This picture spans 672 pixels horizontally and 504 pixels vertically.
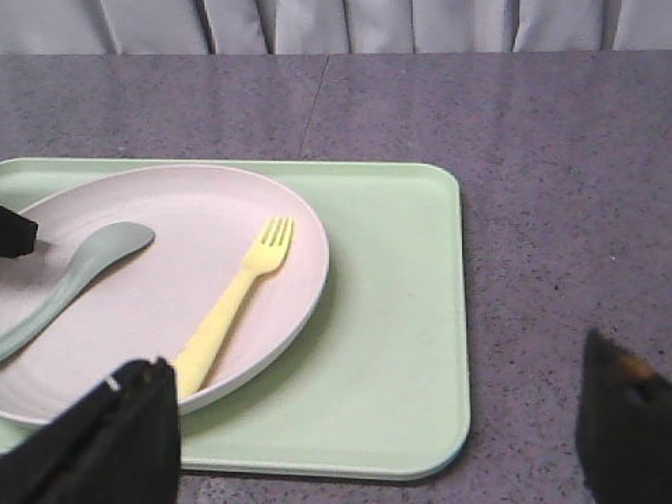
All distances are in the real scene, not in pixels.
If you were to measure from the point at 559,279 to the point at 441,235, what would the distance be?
0.271 feet

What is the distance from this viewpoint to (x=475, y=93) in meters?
0.638

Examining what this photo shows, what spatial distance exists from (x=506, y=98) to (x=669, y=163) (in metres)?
0.159

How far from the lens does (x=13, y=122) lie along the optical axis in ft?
2.100

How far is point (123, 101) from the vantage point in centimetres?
66.2

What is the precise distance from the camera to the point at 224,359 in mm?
395

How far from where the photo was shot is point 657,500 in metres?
0.089

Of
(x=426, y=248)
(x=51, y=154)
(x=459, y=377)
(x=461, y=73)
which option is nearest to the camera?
(x=459, y=377)

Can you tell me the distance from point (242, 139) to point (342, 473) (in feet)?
1.117

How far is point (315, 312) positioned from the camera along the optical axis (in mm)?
420

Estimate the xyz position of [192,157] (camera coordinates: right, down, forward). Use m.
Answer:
(-0.119, -0.079, 0.574)

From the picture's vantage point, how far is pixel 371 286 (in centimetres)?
43.6

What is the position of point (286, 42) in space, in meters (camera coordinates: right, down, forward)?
(-0.054, -0.227, 0.739)

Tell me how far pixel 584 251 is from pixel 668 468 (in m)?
0.389

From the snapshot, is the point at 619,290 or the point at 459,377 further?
the point at 619,290

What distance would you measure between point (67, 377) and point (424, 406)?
7.67 inches

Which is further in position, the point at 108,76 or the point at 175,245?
the point at 108,76

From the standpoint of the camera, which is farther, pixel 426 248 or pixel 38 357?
pixel 426 248

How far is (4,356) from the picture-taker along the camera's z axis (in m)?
0.395

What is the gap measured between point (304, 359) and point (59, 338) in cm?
14.4

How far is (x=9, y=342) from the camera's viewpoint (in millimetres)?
402

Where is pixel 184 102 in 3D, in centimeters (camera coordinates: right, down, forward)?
(-14.4, -14.1, 65.3)

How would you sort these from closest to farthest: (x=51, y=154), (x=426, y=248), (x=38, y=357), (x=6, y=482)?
1. (x=6, y=482)
2. (x=38, y=357)
3. (x=426, y=248)
4. (x=51, y=154)
